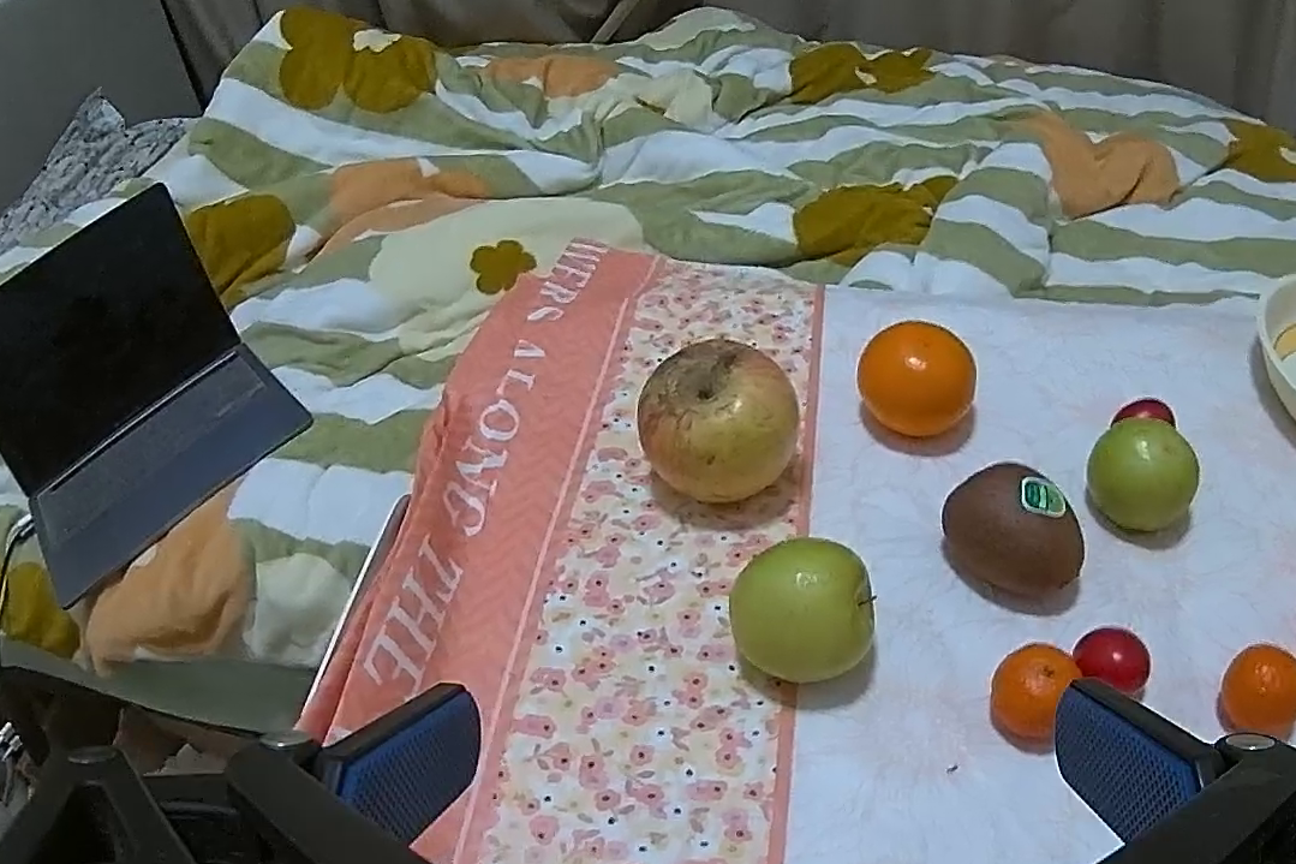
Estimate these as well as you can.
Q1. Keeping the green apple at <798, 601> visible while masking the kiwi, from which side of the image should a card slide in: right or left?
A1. Right.

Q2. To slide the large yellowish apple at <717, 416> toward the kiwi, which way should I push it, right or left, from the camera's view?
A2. Right.

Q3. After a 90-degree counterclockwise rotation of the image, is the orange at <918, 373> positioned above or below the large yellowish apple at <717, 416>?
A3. Above.

